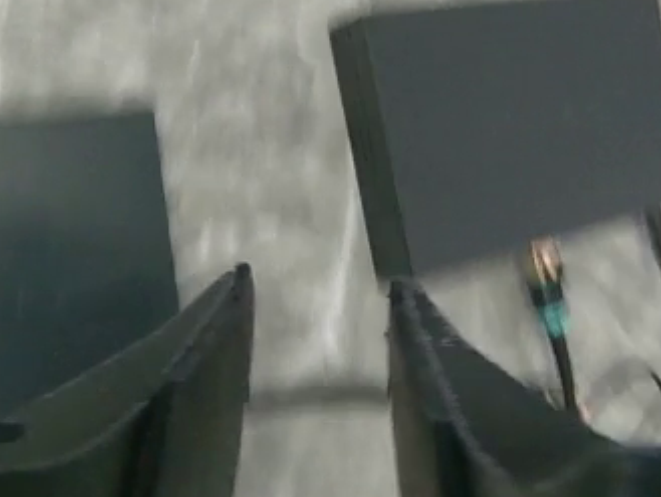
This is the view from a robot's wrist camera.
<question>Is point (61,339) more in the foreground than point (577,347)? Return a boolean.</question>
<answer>True</answer>
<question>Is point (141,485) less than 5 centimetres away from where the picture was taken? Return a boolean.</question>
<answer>False</answer>
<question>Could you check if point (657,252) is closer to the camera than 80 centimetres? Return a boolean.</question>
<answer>True</answer>
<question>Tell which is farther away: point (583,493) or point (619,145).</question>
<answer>Point (619,145) sits farther back.</answer>
